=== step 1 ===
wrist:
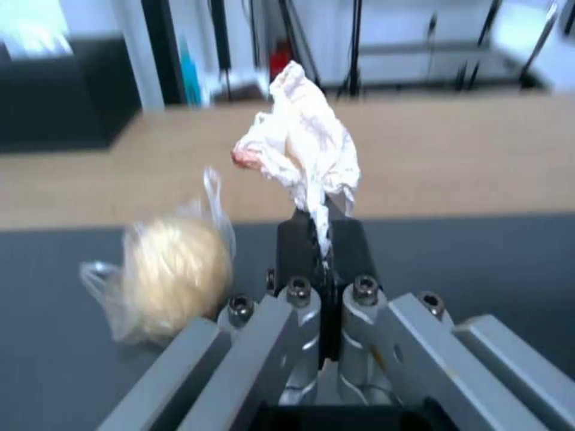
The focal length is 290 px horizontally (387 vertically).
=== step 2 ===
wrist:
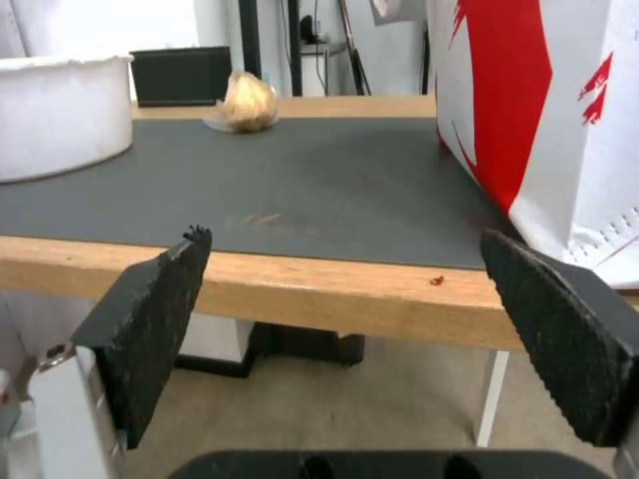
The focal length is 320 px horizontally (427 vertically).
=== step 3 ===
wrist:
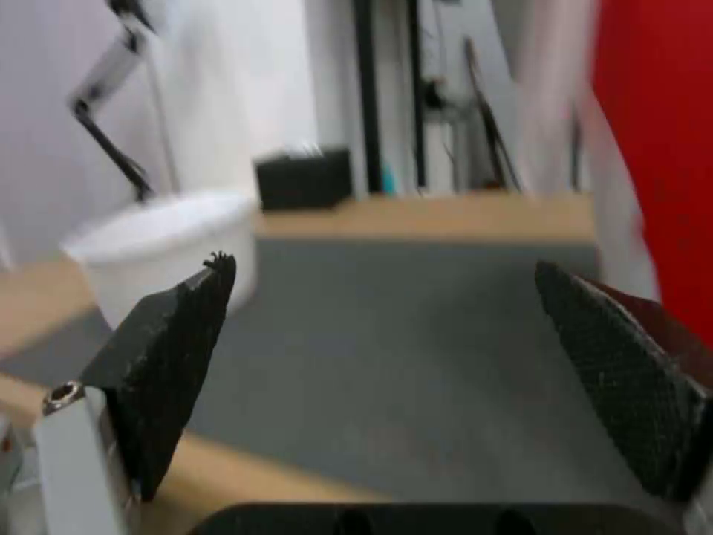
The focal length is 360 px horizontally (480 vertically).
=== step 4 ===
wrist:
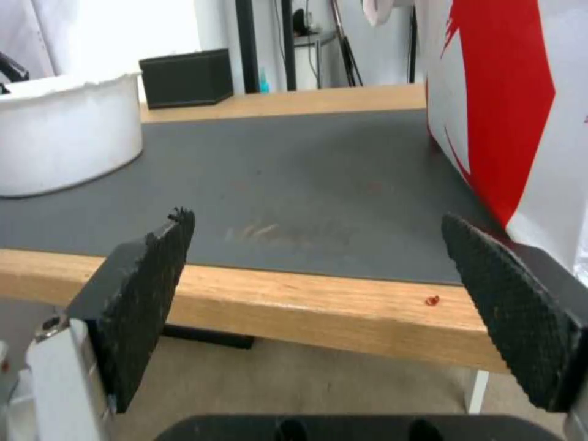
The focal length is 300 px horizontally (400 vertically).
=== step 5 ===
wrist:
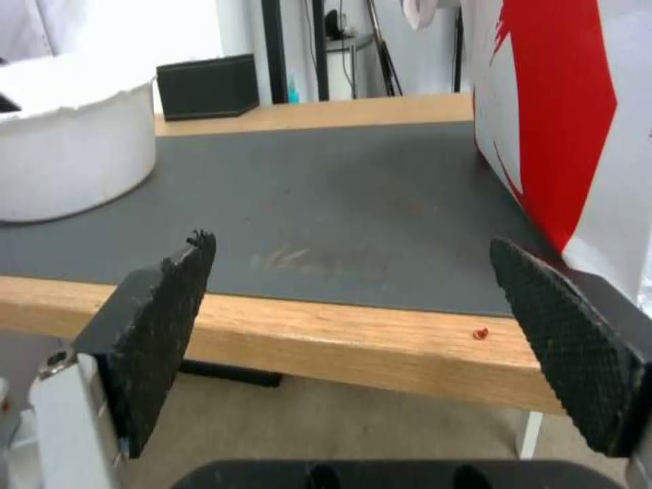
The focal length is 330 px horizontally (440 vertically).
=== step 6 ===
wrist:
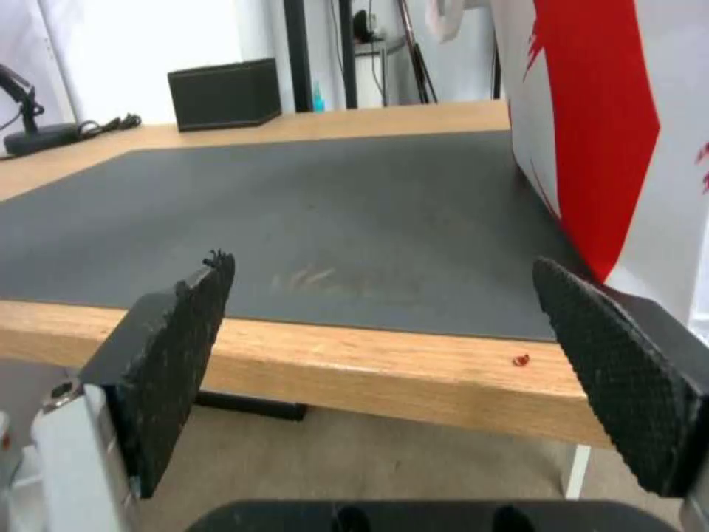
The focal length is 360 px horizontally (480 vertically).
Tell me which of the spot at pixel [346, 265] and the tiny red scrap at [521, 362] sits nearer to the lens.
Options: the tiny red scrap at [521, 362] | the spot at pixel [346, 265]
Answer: the tiny red scrap at [521, 362]
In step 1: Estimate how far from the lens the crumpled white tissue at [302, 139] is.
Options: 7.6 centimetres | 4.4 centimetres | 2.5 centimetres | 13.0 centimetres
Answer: 13.0 centimetres
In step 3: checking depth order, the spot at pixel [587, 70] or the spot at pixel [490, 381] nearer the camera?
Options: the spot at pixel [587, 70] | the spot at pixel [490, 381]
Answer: the spot at pixel [587, 70]
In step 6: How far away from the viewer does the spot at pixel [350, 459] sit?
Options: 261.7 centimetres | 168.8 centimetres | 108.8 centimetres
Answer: 108.8 centimetres
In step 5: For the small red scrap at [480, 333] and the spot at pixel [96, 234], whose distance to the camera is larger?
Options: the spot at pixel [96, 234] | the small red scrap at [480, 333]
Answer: the spot at pixel [96, 234]
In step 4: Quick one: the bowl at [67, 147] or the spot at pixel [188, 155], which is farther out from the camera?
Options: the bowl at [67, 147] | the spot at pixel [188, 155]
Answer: the spot at pixel [188, 155]
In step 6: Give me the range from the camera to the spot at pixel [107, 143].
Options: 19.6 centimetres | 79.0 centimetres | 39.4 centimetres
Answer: 79.0 centimetres
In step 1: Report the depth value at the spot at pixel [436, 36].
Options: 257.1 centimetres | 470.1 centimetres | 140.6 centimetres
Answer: 257.1 centimetres
